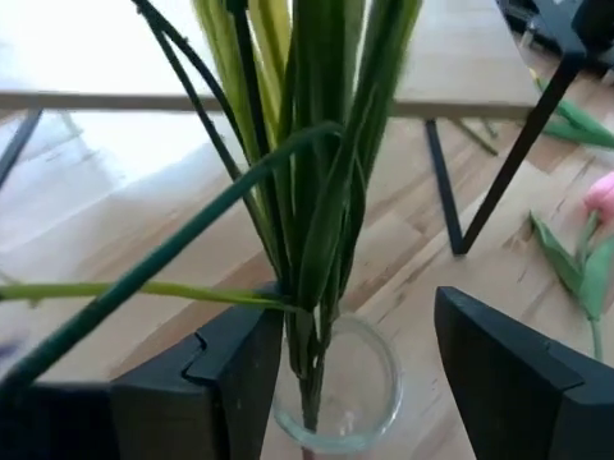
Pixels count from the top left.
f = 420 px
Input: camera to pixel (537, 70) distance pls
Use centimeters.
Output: 48.0 centimeters
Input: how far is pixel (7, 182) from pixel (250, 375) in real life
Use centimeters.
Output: 40.1 centimeters
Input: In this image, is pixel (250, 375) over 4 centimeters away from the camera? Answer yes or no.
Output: Yes
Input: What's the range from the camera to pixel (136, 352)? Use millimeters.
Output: 286 millimeters
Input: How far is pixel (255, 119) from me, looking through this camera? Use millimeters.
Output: 91 millimeters
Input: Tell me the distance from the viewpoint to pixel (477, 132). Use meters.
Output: 0.417 meters
